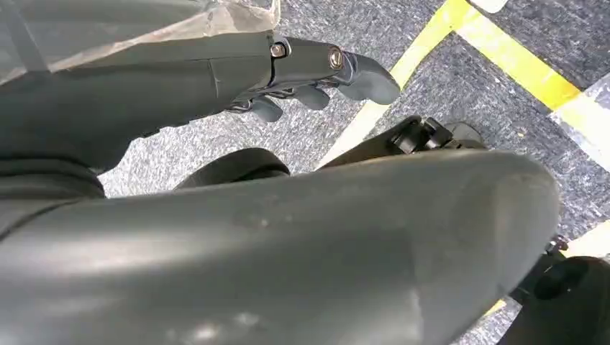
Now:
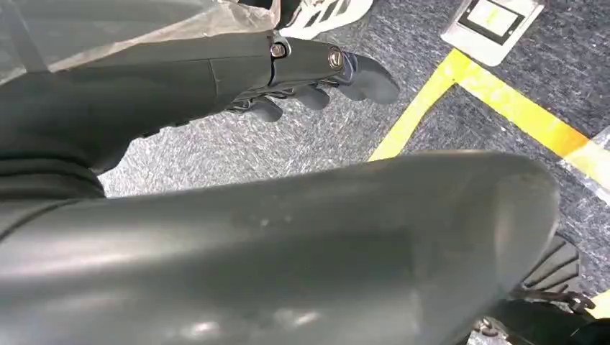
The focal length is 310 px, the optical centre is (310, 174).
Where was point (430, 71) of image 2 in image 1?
[427, 17]
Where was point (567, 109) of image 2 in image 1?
[563, 60]
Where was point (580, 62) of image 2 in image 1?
[582, 9]
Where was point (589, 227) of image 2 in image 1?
[570, 179]
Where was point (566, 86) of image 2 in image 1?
[565, 35]
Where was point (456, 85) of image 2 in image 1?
[453, 33]
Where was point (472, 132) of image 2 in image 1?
[466, 83]
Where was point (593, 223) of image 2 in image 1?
[574, 175]
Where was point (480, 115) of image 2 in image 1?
[475, 65]
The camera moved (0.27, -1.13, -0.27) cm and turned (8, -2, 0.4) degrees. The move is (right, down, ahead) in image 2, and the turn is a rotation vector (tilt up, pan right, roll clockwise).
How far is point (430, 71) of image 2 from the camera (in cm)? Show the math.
Same point in image 1: (427, 17)
Lens distortion: small
With the camera's turn undone = (427, 17) rotated by (-8, 2, -0.4) degrees = (431, 66)
Parallax in y = 66 - 71 = -5 px, too small to triangulate
Depth by eye ≈ 58.7 cm
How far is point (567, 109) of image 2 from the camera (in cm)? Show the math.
Same point in image 1: (563, 60)
Lens distortion: small
With the camera's turn undone = (563, 60) rotated by (-8, 2, -0.4) degrees = (570, 103)
Parallax in y = 103 - 109 = -6 px, too small to triangulate
Depth by eye ≈ 48.4 cm
